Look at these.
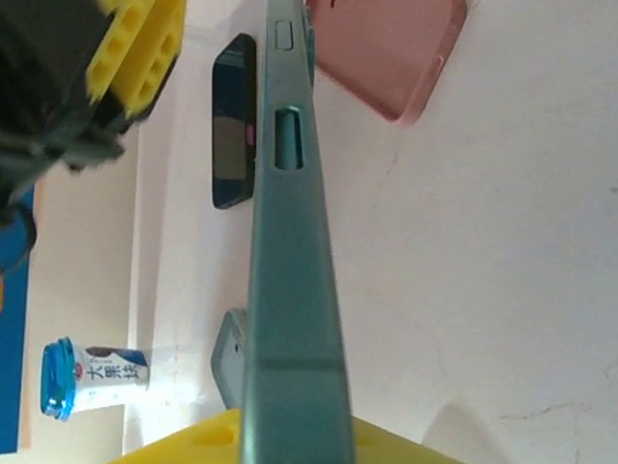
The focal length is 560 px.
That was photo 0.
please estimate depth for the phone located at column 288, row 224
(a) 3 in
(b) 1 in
a
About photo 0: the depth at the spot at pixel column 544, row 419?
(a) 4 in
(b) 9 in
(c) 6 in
b
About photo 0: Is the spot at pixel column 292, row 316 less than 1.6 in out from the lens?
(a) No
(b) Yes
a
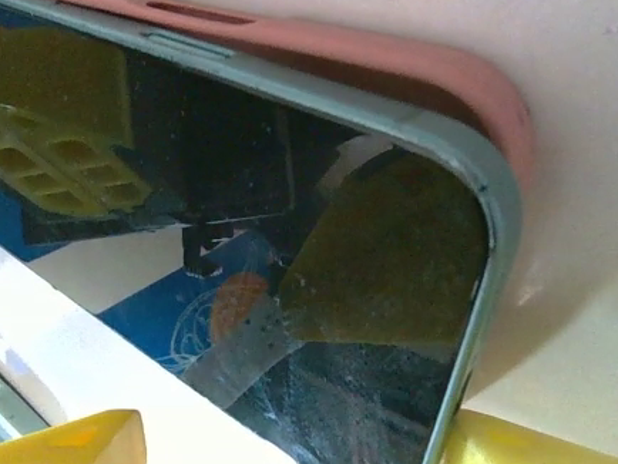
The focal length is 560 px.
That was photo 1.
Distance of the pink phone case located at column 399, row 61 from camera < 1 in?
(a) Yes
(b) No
b
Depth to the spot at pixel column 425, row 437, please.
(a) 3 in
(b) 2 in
a
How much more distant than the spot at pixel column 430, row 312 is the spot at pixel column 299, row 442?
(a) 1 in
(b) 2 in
a
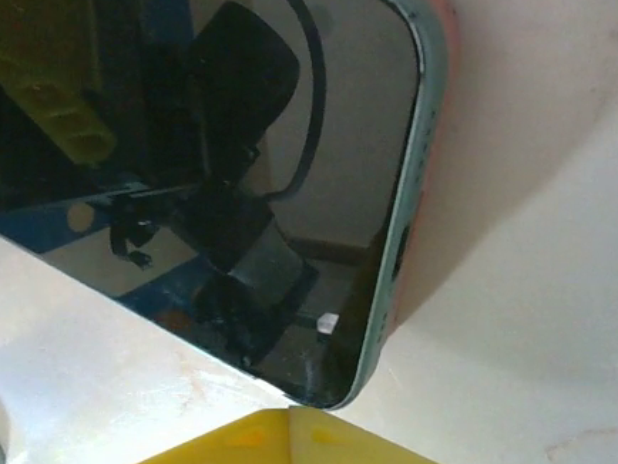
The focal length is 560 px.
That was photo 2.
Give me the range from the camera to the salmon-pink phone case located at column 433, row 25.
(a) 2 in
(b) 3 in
b
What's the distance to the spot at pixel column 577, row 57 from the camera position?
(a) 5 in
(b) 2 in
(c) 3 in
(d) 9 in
c
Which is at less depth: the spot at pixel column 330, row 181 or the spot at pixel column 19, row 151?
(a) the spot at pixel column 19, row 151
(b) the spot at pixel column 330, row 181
b
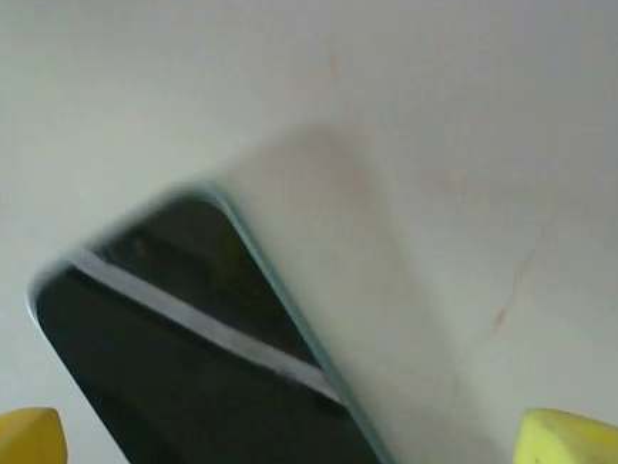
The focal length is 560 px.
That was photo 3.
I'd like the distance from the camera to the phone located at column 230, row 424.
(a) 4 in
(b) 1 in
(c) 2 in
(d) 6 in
d
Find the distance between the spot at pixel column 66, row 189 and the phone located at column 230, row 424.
3 in
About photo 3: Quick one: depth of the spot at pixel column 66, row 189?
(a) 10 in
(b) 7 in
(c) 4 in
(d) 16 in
b
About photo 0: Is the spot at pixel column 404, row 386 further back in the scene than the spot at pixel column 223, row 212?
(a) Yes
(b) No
b
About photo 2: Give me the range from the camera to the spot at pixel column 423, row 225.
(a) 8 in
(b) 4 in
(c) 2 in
b
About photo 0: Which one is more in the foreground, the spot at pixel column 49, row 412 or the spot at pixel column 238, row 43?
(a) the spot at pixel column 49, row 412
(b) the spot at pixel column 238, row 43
b
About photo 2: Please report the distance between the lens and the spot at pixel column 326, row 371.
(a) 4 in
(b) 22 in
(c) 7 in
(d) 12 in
a
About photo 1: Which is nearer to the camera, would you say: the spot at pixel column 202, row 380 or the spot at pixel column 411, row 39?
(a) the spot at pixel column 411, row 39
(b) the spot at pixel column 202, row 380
a
